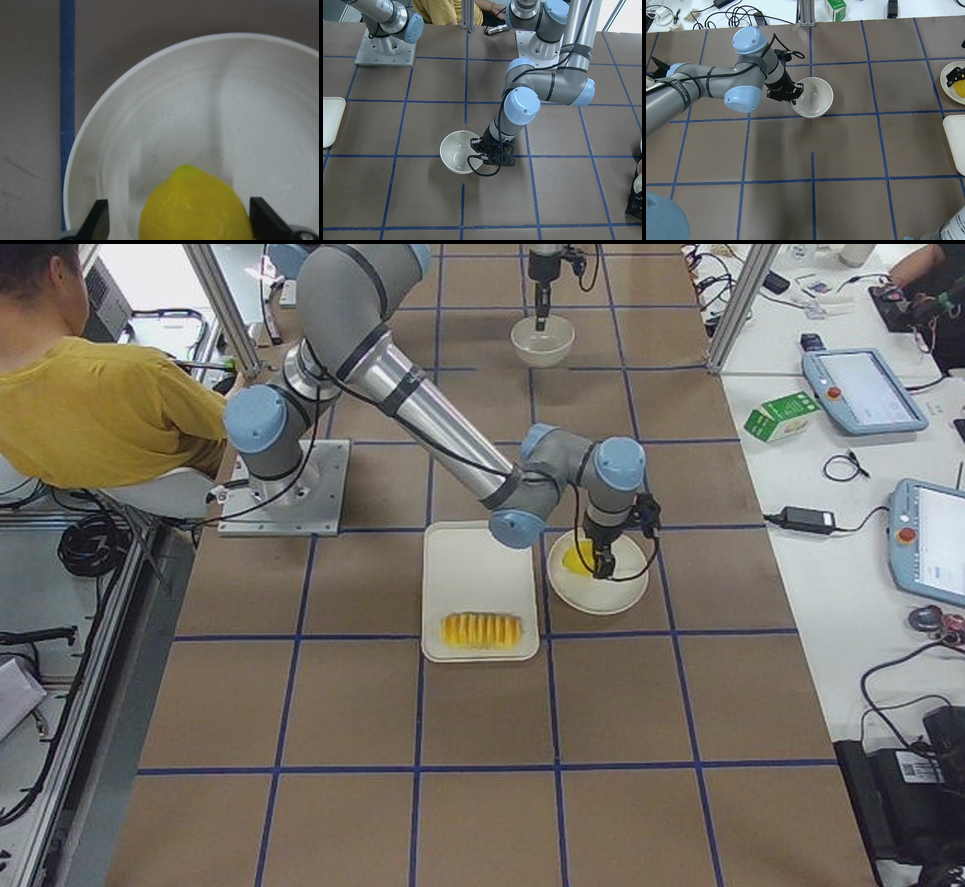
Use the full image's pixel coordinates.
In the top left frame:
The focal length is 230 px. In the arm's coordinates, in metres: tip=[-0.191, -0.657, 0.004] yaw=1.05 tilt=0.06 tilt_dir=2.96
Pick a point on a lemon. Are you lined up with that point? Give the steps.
Lemon: pixel (196, 206)
Spot straight below the gripper: (177, 203)
Gap right in the picture ≈ 0.008 m
Gap up in the picture ≈ 0.018 m
Picture right, in the arm's axes = (cos(yaw), sin(yaw)) = (cos(1.05), sin(1.05)) = (0.498, 0.867)
Picture up, in the arm's axes = (-sin(yaw), cos(yaw)) = (-0.867, 0.498)
Move = gap right × picture right + gap up × picture up = 0.008 × (0.498, 0.867) + 0.018 × (-0.867, 0.498) = (-0.012, 0.016) m
Goal = tip + move = (-0.191, -0.657) + (-0.012, 0.016) = (-0.203, -0.641) m
Distance to move = √((-0.012)² + 0.016²) = 0.02000 m
Lined up (within 0.02 m)? 0.02000 ≥ 0.02, so no
